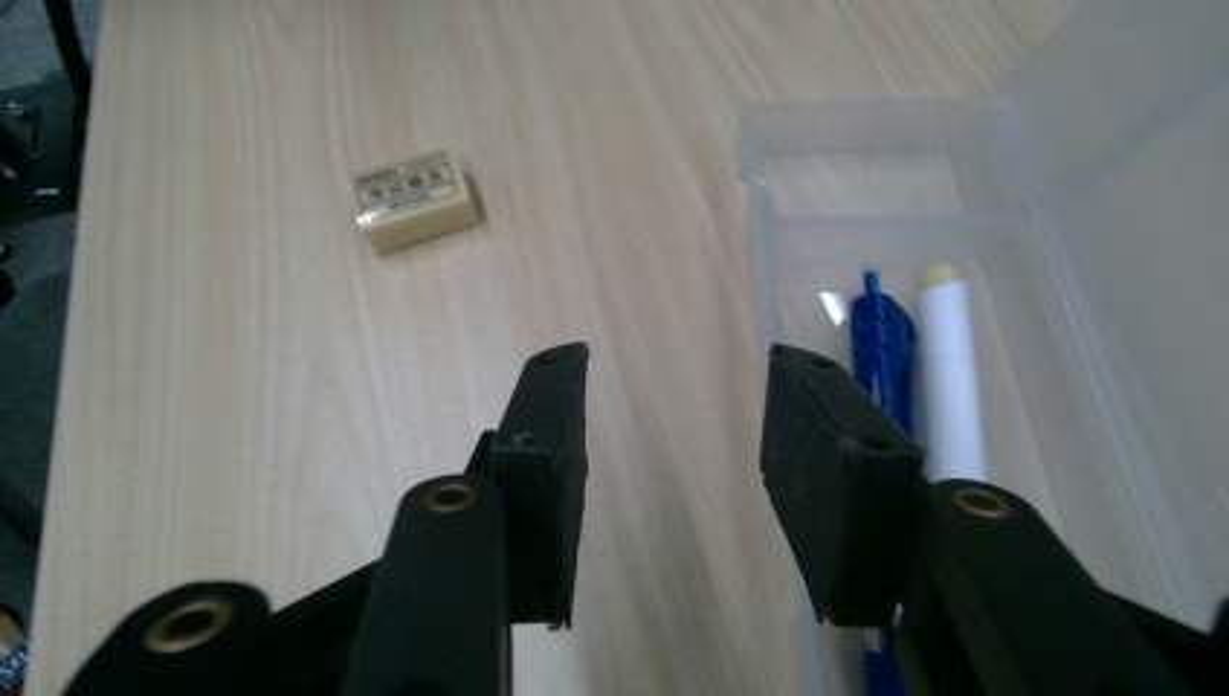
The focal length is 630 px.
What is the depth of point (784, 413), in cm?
9.4
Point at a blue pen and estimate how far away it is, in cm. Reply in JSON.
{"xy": [879, 340], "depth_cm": 16.0}
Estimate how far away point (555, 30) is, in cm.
22.8
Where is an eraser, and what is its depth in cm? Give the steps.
Pixel: (415, 198)
Opposite edges: (357, 219), (464, 183)
Span in pixels = √((464 - 357)² + (219 - 183)²) = 113 px
Physical span ≈ 3.2 cm
Distance = focal length × physical span / span in pixels = 630 × 3.2 / 113 = 17.8 cm
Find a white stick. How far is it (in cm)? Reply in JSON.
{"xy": [949, 372], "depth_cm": 15.5}
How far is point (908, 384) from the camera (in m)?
0.158
